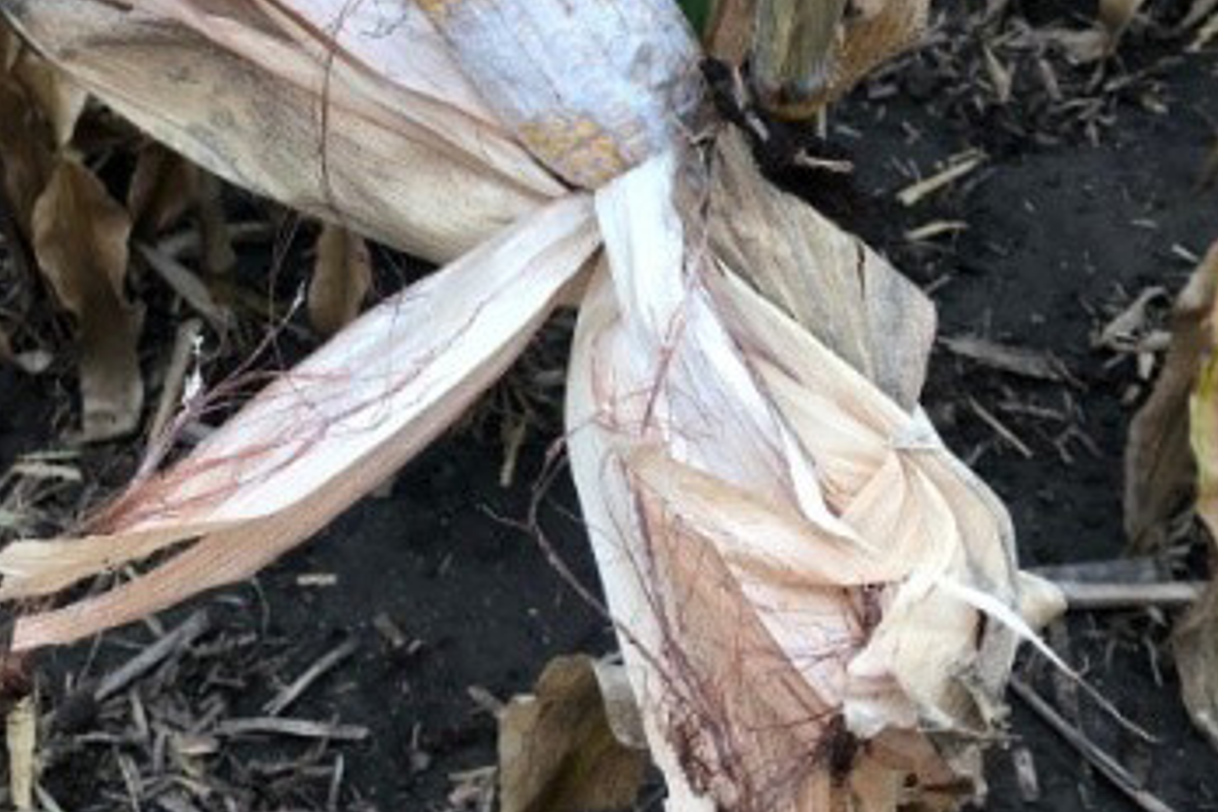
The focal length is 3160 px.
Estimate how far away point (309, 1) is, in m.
0.721
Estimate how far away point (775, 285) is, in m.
0.668
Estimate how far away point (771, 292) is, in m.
0.669
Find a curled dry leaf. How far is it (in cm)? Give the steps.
Pixel: (313, 435)
Endpoints: (19, 645), (593, 232)
Size in pixels = sqrt((593 - 19)^2 + (645 - 232)^2) = 707 px
Real size ≈ 15.0 cm
Distance from the camera = focal length * real size / size in pixels = 3160 * 15.0 / 707 = 67.0 cm
